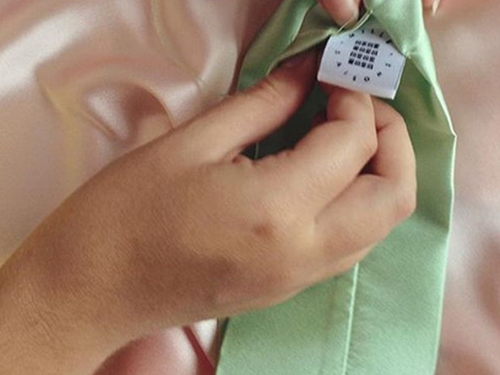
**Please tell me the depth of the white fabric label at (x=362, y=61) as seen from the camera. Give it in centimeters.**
~55.6 centimeters.

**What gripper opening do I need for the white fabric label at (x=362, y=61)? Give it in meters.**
~0.032 meters.

